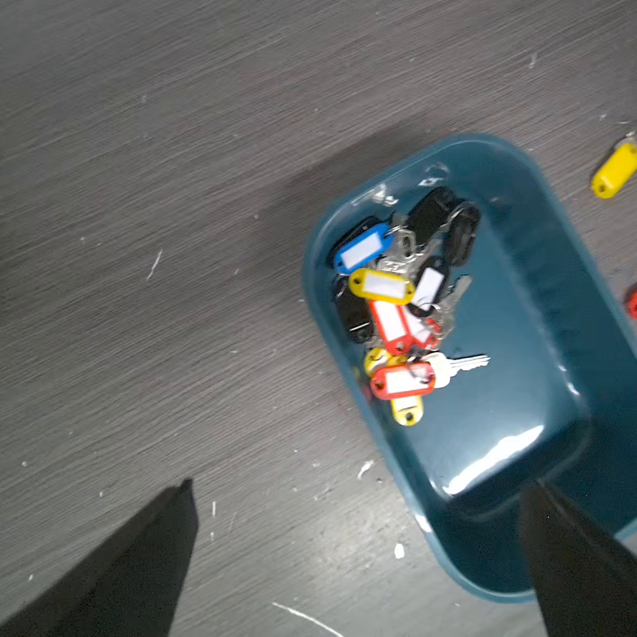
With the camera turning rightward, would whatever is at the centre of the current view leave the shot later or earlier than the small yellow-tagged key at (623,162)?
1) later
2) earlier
2

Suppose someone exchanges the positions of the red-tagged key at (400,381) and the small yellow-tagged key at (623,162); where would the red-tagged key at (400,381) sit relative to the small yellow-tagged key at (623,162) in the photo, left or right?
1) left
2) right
2

